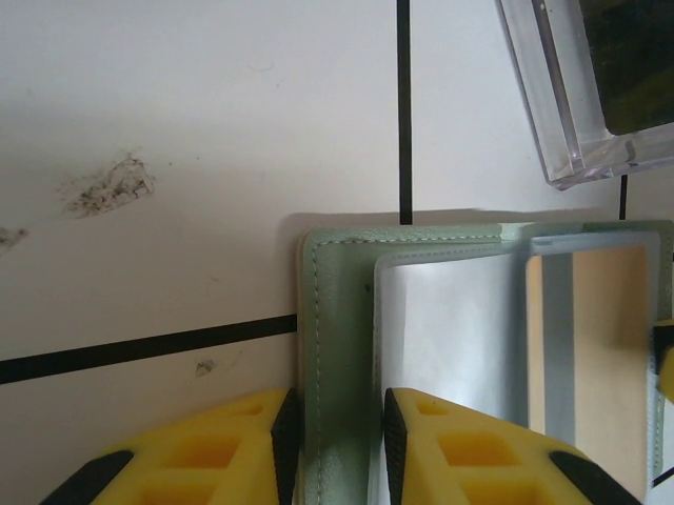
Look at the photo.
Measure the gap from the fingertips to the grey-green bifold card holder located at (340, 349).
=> 0.013 m
